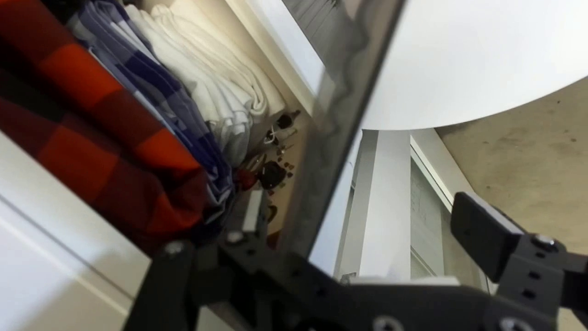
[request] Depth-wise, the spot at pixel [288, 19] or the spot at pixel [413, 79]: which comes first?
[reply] The spot at pixel [288, 19].
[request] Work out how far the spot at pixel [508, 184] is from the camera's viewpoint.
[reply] 1.501 m.
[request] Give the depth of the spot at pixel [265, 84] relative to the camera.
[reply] 0.315 m.
